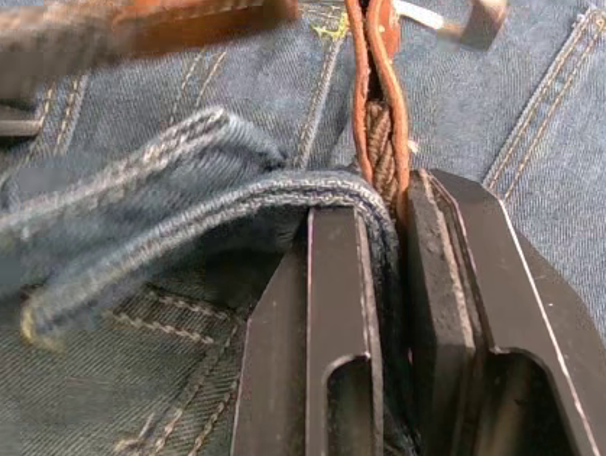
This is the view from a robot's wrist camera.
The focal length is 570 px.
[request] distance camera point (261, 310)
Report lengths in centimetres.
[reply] 6.8 centimetres
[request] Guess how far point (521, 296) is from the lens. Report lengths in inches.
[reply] 2.5 inches
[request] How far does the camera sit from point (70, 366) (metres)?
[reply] 0.128 metres
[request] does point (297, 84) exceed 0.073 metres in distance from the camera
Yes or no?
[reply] yes
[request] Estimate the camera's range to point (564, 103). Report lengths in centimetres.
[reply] 19.7 centimetres
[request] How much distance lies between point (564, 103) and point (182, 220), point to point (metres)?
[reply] 0.162 metres
